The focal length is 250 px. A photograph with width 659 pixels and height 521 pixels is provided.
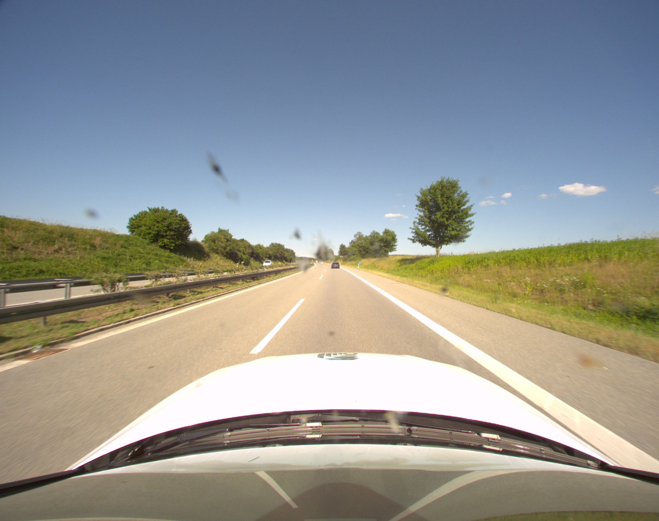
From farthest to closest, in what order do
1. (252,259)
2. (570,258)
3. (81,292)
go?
(252,259), (570,258), (81,292)

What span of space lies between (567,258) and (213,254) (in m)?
55.6

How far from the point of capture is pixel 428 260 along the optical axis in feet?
96.5

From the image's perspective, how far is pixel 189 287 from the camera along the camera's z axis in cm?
1020

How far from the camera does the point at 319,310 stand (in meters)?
7.92

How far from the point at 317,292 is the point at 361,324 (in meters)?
6.72

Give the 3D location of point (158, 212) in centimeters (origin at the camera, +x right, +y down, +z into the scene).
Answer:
(-2718, -706, 3813)

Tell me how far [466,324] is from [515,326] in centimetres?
95

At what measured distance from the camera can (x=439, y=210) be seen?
2954 centimetres

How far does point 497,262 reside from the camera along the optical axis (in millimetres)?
17018

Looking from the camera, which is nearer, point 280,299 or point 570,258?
point 280,299

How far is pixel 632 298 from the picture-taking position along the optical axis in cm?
768

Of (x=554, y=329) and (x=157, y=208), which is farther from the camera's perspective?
(x=157, y=208)

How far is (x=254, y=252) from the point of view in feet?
258

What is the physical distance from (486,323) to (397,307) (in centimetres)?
279

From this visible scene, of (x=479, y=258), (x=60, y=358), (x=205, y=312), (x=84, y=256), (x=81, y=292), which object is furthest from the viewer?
(x=84, y=256)

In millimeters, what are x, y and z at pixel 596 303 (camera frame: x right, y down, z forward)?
(8965, 1502, 8414)

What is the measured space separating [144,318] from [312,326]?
5008 mm

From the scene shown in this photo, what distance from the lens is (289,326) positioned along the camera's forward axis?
5.95m

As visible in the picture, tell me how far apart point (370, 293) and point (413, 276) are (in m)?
16.8

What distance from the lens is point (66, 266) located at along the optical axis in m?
21.4

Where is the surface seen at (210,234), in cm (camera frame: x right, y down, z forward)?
(-2885, -568, 5739)
